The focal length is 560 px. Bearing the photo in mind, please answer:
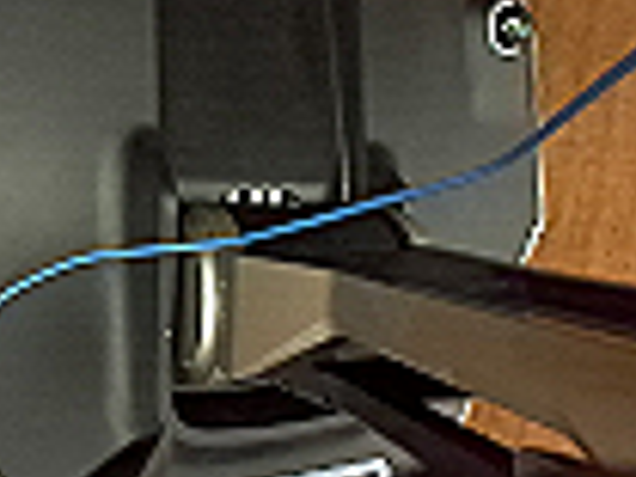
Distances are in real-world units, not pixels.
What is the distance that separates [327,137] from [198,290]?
0.23 m

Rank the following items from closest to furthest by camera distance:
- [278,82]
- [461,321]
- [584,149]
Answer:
[461,321] → [278,82] → [584,149]

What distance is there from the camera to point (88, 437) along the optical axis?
1.200ft

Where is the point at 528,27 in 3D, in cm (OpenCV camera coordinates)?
(21.0, -21.3, 58.4)

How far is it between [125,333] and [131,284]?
35 mm

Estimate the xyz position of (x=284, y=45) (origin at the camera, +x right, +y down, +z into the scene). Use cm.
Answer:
(-3.1, -17.6, 50.0)

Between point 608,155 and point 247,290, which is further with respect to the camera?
point 608,155

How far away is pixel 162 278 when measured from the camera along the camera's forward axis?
14.07 inches

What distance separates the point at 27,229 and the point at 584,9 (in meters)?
1.08

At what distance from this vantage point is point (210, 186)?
453mm

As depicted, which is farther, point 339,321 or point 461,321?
point 339,321

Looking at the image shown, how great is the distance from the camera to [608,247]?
1.21m

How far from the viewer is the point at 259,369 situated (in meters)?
0.31

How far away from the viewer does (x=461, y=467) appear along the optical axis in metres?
0.21

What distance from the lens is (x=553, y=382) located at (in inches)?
6.76

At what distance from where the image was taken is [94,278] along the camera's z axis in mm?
364

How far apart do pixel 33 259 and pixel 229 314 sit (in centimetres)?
14.4

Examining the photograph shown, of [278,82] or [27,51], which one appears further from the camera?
[278,82]

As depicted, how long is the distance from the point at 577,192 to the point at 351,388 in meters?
1.01

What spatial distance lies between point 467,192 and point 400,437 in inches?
14.41

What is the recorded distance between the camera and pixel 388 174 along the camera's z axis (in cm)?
51.2

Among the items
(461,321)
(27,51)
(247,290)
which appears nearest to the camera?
(461,321)

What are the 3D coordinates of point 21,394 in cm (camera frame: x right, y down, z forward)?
(-19.4, 10.3, 34.6)
